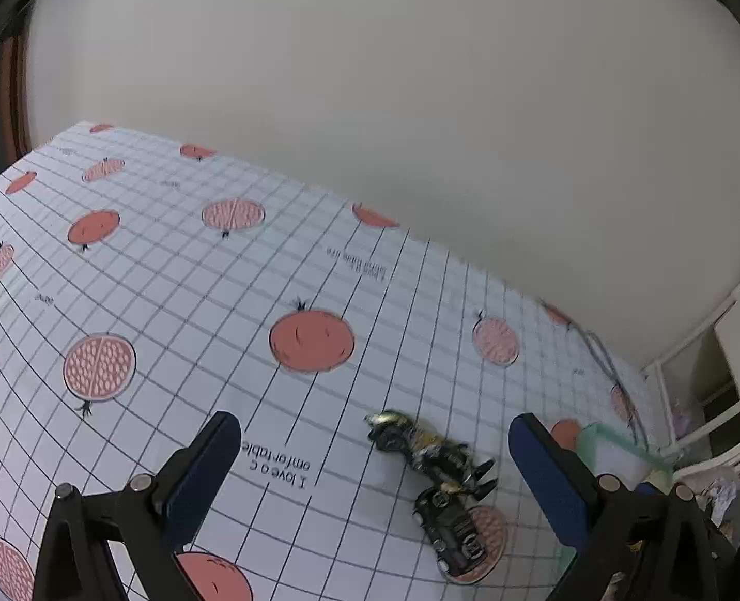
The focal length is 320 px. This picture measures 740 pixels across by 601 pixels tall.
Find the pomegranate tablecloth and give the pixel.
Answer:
(168, 290)

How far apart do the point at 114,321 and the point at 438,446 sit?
27.6cm

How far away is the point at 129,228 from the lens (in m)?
0.266

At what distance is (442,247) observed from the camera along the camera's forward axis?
404 mm

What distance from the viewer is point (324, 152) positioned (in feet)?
1.419

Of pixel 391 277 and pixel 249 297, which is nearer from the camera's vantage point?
pixel 249 297

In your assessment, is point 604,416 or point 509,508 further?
point 604,416

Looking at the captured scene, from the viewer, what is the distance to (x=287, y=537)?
0.155 meters

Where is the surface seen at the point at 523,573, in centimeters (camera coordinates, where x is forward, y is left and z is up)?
(16.8, -13.1, -22.6)

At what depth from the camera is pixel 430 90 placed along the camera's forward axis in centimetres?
33.8

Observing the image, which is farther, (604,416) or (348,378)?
(604,416)

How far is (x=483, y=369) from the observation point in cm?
29.7

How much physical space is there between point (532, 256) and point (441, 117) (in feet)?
0.816

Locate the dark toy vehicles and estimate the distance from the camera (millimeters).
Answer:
(436,471), 191 millimeters

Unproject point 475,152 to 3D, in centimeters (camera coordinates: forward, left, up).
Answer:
(37.8, -14.0, 20.1)

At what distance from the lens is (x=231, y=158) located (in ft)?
1.301

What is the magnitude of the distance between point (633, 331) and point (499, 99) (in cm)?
47.7

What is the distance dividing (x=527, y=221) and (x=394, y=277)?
23.9 centimetres

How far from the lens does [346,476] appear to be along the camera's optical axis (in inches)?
7.68
